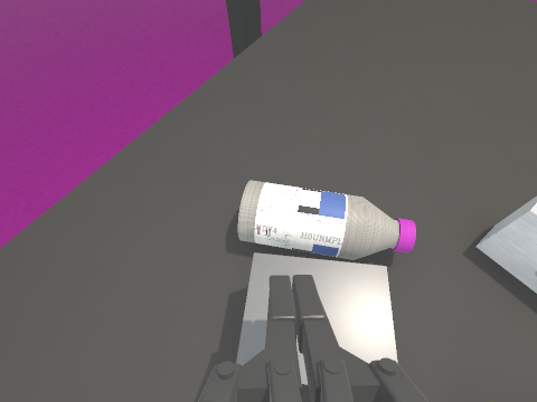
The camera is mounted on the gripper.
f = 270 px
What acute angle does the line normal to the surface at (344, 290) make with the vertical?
0°
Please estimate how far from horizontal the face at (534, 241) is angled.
90°
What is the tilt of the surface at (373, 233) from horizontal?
45°
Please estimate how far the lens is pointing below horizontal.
57°
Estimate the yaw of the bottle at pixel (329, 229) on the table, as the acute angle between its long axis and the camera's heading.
76°
